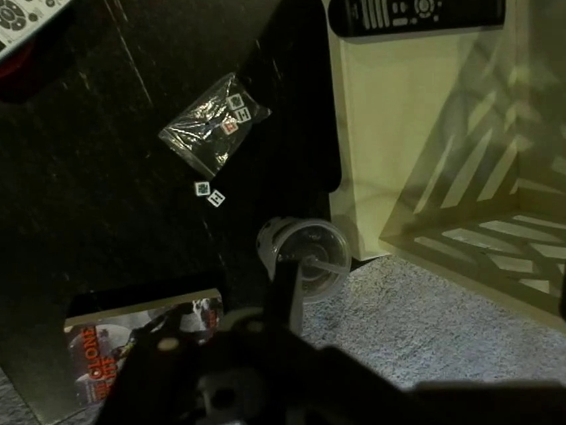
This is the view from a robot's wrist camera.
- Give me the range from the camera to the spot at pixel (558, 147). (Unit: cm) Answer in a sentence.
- The camera sees the spot at pixel (558, 147) at a depth of 60.2 centimetres.
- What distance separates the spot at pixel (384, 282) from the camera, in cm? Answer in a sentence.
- The camera's distance to the spot at pixel (384, 282) comes out to 121.3 centimetres.
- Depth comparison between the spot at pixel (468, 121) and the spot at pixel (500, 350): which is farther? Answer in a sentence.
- Of the spot at pixel (468, 121) and the spot at pixel (500, 350), the camera is farther from the spot at pixel (500, 350).
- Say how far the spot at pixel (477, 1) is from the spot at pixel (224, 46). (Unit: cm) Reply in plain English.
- Straight-line distance, the spot at pixel (477, 1) to the spot at pixel (224, 46): 31.9 centimetres.
